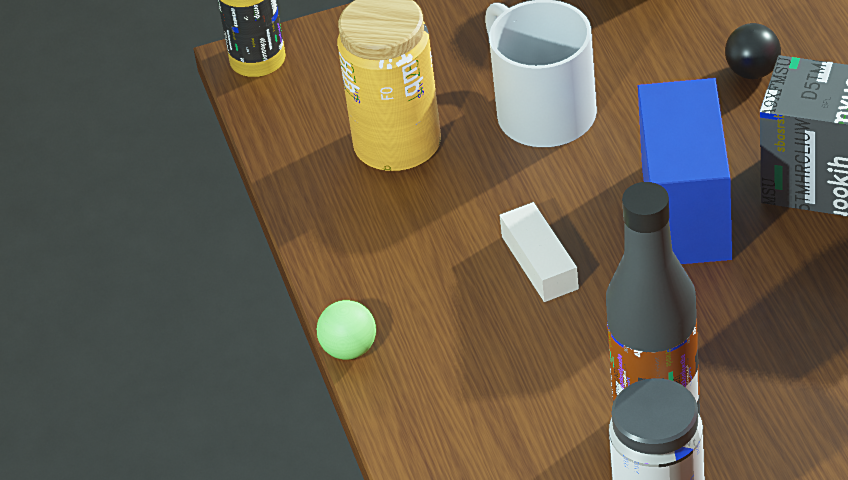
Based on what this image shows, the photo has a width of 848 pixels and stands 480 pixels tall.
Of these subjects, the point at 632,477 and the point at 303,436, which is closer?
the point at 632,477

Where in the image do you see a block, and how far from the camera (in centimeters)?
[539,252], 212.3 centimeters

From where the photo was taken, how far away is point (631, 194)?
186.5 centimetres

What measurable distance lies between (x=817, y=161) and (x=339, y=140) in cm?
38.2

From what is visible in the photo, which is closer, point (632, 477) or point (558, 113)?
point (632, 477)

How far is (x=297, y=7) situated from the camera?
333.3 centimetres

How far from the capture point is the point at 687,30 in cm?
231.0

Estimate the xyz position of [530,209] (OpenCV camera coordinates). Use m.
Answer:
(0.079, -0.023, 2.155)

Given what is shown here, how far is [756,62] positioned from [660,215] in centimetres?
41.2

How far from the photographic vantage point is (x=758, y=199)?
85.54 inches

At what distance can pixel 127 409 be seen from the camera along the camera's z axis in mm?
2929

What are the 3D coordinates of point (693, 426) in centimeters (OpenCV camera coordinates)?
(17.7, 12.2, 189.5)

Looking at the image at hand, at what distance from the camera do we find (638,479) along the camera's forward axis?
6.278ft

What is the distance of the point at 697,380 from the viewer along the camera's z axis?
1.977 metres

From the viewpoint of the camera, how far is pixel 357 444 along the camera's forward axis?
2044 millimetres

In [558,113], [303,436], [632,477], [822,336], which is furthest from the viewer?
[303,436]

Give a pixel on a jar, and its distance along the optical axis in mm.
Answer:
[389,83], 2156 mm

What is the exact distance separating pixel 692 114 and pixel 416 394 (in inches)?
11.43

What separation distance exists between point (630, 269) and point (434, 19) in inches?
20.11
